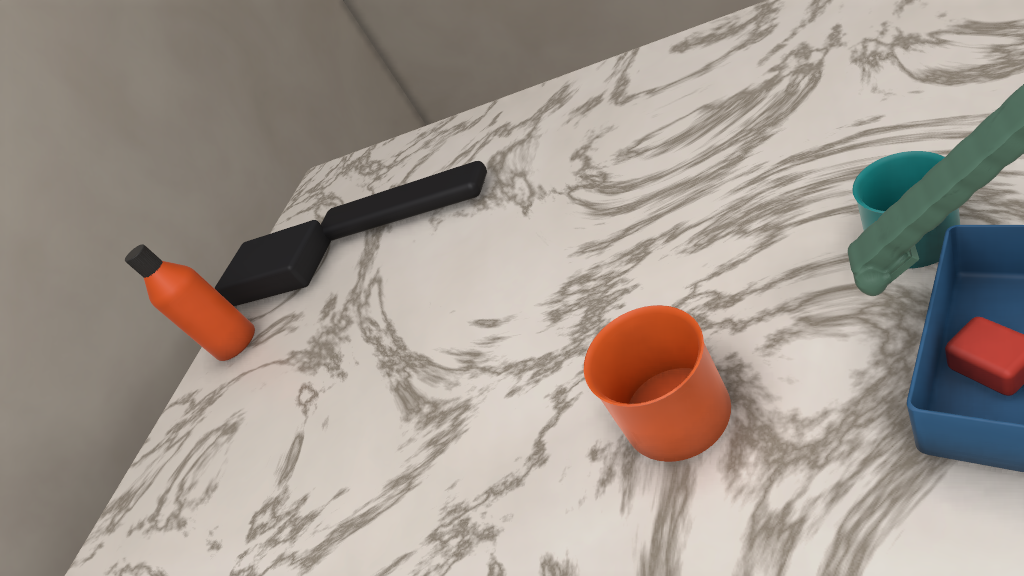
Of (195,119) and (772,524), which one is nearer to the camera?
(772,524)

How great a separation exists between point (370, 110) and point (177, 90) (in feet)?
2.678

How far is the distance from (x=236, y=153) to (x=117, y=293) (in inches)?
21.67

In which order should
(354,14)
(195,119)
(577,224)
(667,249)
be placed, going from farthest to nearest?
(354,14) → (195,119) → (577,224) → (667,249)

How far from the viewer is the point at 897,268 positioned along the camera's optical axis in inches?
18.75

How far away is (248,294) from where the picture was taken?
46.06 inches

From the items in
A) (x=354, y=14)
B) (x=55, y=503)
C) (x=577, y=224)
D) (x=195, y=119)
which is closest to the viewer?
(x=577, y=224)

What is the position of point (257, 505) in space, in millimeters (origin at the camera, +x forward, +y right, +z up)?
(829, -300, -256)

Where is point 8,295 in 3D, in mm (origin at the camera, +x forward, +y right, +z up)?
(1350, -965, -14)

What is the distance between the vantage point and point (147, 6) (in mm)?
1765

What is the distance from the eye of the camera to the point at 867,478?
1.719 ft

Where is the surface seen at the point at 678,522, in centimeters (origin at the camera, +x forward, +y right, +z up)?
(57.0, 13.5, -19.0)

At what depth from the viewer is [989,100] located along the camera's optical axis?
2.358ft

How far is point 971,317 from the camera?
56.6 cm

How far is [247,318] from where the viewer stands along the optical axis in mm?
1159

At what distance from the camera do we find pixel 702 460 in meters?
0.597

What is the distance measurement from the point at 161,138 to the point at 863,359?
167.2 cm

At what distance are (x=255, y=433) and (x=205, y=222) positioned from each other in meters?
1.031

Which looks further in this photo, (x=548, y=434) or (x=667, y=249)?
(x=667, y=249)

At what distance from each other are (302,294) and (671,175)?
607 millimetres

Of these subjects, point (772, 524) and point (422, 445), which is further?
point (422, 445)

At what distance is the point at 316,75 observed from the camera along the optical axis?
2.294 metres

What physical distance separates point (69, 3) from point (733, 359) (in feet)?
5.487
